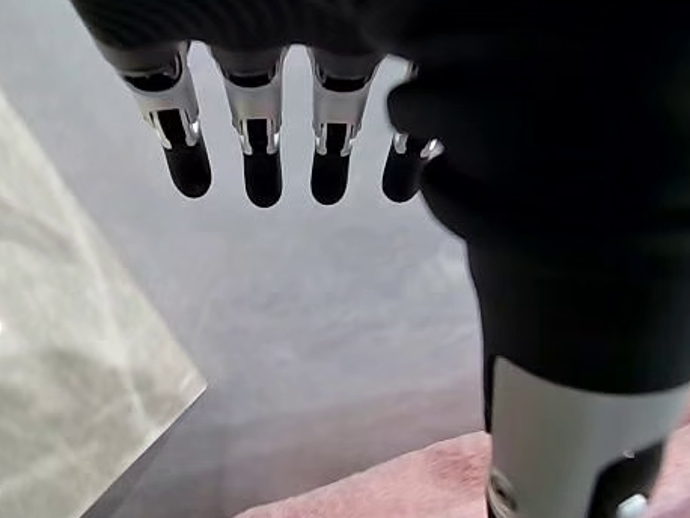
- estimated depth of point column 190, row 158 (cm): 16.3
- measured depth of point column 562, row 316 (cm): 7.0
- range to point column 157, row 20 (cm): 8.4
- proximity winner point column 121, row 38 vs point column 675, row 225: point column 675, row 225
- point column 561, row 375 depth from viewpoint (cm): 7.5
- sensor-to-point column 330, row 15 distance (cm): 7.8
